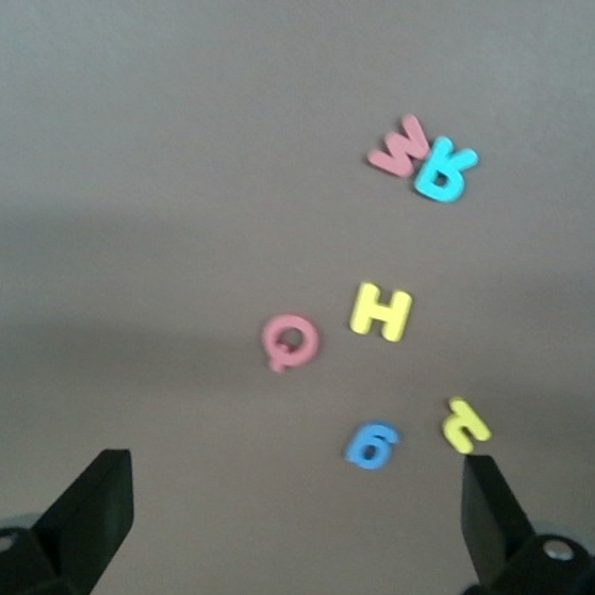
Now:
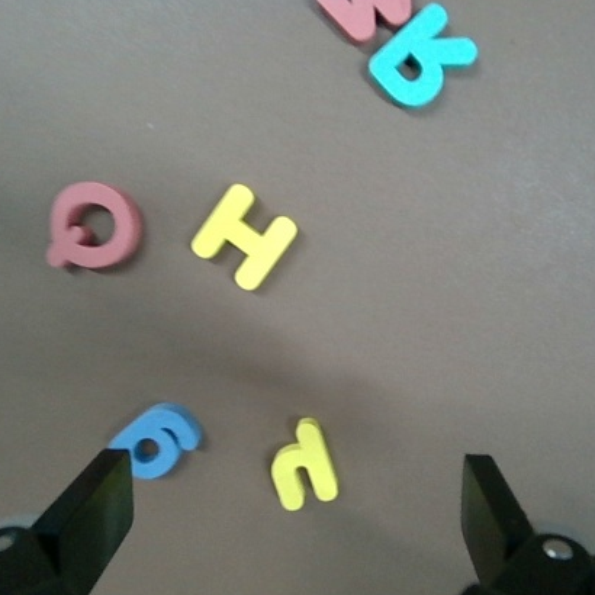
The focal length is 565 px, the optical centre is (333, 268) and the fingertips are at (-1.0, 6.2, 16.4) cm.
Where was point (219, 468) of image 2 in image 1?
[415, 445]
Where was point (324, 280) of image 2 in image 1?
[436, 317]
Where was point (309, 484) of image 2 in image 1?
[471, 434]
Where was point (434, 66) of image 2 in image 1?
[454, 172]
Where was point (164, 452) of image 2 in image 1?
[379, 448]
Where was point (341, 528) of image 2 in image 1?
[501, 452]
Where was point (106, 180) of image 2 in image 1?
[286, 310]
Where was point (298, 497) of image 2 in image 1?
[466, 443]
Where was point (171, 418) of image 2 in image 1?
[376, 428]
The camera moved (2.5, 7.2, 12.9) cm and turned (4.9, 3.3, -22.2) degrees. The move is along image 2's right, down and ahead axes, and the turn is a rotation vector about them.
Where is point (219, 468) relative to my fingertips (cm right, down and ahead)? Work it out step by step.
Match in image 1: (415, 445)
Lens distortion: small
Without the rotation = (415, 445) rotated by (-4.9, -3.3, 22.2) degrees = (301, 510)
Disparity in x = 301 - 219 = 82 px
Pixels from centre = 301 - 333 = -32 px
Depth = (focal length * move right - pixels from centre * move ahead) / disparity = (565 * 2.5 - (-32) * 12.9) / 82 = (1412.5 - (-412.8)) / 82 = 1825.3 / 82 = 22.3 cm
Right of the camera = (x - centre x) * depth / focal length = (219 - 333) * 22.3 / 565 = -4.5 cm
Down from the camera = (y - centre y) * depth / focal length = (468 - 268) * 22.3 / 565 = 7.9 cm
Offset = (right, down, depth) - fingertips = (-4.5, 7.9, 22.3) - (-1.0, 6.2, 16.4) = (-3.5, 1.7, 5.9) cm
Would the fingertips close on that exact spot? no
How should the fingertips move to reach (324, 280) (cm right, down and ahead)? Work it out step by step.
Match in image 1: (436, 317)
Lens distortion: small
Without the rotation = (436, 317) rotated by (-4.9, -3.3, 22.2) degrees = (369, 394)
Disparity in y = 394 - 280 = 114 px
Pixels from centre = 394 - 268 = 126 px
Depth = (focal length * move down - pixels from centre * move ahead) / disparity = (565 * 7.2 - 126 * 12.9) / 114 = (4068 - 1625.4) / 114 = 2442.6 / 114 = 21.4 cm
Right of the camera = (x - centre x) * depth / focal length = (324 - 333) * 21.4 / 565 = -0.3 cm
Down from the camera = (y - centre y) * depth / focal length = (280 - 268) * 21.4 / 565 = 0.5 cm
Offset = (right, down, depth) - fingertips = (-0.3, 0.5, 21.4) - (-1.0, 6.2, 16.4) = (0.7, -5.7, 5.0) cm
Would the fingertips close on that exact spot? no
